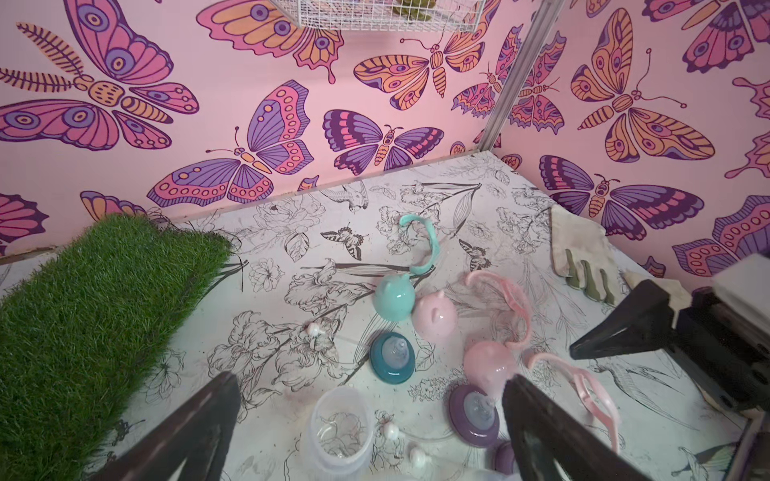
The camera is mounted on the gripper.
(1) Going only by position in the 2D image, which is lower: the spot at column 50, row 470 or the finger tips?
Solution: In the 2D image, the spot at column 50, row 470 appears lower than the finger tips.
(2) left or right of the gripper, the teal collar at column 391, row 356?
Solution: That's right.
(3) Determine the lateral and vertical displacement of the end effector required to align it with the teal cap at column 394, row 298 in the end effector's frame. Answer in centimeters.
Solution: You'd move 3.3 cm to the right and 17.8 cm down.
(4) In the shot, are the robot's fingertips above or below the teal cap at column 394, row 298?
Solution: In the shot, the robot's fingertips are below the teal cap at column 394, row 298.
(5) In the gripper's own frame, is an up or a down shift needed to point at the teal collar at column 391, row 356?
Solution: It's down.
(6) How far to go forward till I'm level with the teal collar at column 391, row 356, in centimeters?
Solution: 19.7 cm ahead.
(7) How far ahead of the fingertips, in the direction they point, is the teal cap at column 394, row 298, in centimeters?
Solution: 26.7 cm in the pointing direction.
